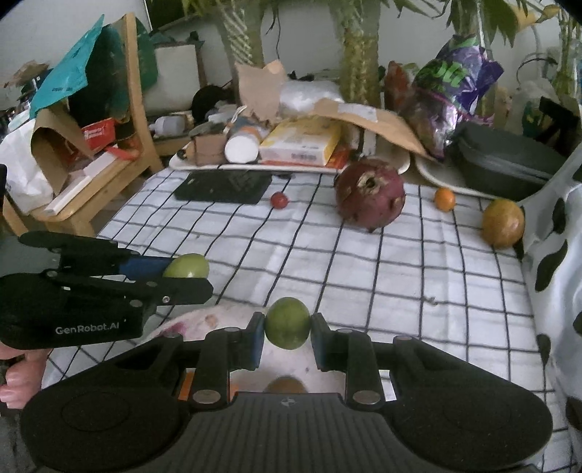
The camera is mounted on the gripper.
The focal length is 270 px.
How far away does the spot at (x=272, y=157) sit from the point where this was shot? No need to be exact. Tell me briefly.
I'd estimate 16 inches.
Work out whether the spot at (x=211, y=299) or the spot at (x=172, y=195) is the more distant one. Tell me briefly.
My answer is the spot at (x=172, y=195).
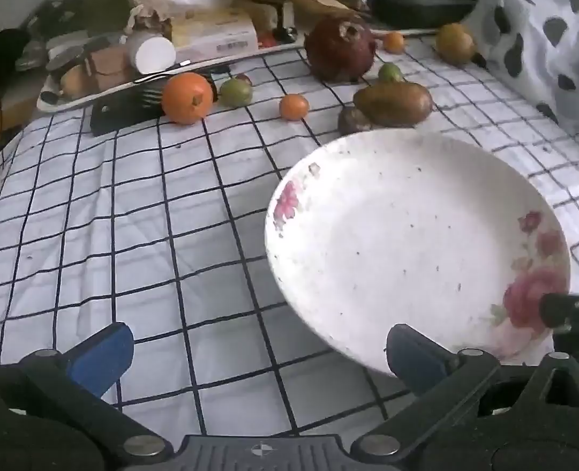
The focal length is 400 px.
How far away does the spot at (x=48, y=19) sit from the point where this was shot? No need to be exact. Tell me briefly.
I'd estimate 25 inches.
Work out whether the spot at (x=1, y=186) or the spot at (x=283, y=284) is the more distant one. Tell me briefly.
My answer is the spot at (x=1, y=186).
